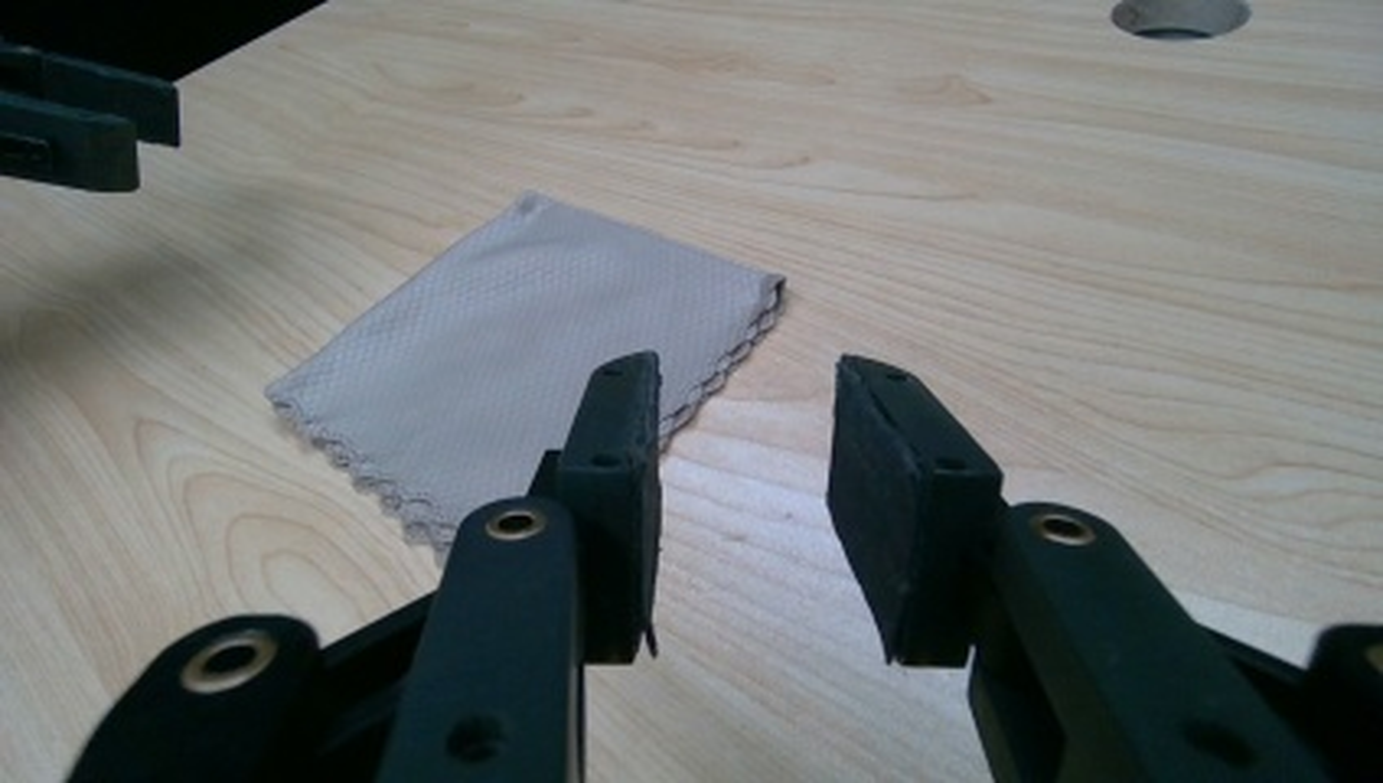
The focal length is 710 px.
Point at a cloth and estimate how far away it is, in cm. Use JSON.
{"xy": [490, 350], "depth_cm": 23.5}
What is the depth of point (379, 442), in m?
0.215
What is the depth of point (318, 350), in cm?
25.6
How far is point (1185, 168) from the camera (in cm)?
23.2
